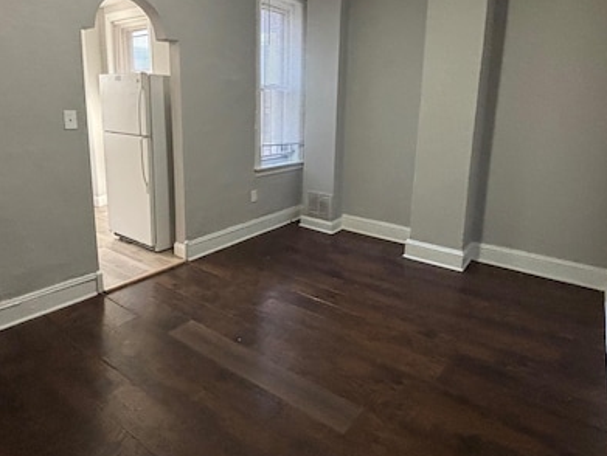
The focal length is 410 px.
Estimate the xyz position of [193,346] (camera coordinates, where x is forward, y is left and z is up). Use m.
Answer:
(2.39, 0.63, -0.65)

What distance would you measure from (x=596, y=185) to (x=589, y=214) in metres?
0.23

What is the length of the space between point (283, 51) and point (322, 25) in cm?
48

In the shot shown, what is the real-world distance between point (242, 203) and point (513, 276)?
243 centimetres

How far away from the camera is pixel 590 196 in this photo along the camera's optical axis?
3146 mm

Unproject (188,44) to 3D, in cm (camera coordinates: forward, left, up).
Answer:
(307, 91, 147)

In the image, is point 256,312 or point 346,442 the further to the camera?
point 256,312

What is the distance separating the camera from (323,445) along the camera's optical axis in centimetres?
178

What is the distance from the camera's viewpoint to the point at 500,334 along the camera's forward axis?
262 centimetres

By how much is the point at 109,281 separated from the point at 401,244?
8.64 ft

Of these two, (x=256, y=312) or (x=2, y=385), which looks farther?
(x=256, y=312)

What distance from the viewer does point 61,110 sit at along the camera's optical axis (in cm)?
246

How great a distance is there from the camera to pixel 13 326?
2.50 metres

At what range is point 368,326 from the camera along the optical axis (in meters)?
2.66

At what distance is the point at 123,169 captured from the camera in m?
3.57

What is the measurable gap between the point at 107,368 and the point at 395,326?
1655 mm

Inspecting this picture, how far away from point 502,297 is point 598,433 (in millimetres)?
1256

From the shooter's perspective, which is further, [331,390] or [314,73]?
[314,73]

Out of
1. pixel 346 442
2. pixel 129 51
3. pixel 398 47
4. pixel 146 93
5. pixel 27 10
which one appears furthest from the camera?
pixel 129 51

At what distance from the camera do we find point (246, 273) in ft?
10.9

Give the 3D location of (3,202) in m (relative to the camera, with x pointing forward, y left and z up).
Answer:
(2.34, 1.75, 0.16)

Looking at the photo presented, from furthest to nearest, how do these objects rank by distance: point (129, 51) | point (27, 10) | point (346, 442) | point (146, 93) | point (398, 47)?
1. point (129, 51)
2. point (398, 47)
3. point (146, 93)
4. point (27, 10)
5. point (346, 442)

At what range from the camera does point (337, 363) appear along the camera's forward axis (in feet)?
7.53
